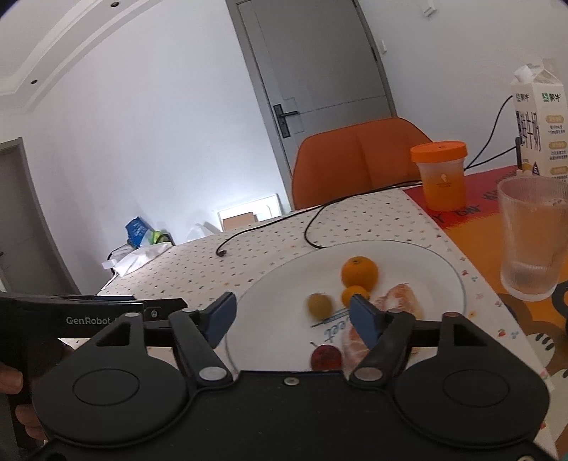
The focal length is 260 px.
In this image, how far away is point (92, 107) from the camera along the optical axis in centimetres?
156.9

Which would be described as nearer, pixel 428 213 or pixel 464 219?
pixel 464 219

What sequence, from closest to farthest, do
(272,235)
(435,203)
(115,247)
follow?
(435,203) → (272,235) → (115,247)

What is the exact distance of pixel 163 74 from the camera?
1.512 metres

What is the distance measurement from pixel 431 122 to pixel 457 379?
1.416m

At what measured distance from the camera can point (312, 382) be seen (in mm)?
55

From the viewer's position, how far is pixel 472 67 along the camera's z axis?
62.8 centimetres

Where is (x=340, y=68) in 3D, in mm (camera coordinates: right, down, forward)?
(324, -1100, 1489)

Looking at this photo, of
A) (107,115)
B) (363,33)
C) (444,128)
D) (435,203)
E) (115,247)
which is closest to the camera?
(435,203)

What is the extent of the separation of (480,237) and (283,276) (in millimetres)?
264

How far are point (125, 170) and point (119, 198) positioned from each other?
0.263 meters

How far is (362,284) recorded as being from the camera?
0.821ft

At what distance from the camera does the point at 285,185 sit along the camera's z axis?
71.17 inches

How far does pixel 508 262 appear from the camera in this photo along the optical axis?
0.601 ft

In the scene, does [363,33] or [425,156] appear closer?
[425,156]

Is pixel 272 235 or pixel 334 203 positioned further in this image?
pixel 334 203

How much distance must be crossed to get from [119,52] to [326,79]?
1685 millimetres

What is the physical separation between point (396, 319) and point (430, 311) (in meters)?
0.133

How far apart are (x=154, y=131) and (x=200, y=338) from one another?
205.7 centimetres

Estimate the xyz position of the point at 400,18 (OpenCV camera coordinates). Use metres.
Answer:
(0.548, -1.089, 0.918)

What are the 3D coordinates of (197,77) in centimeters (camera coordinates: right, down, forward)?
(-66.5, -110.3, 153.5)

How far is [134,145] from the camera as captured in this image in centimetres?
171.7

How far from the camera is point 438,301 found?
186 millimetres
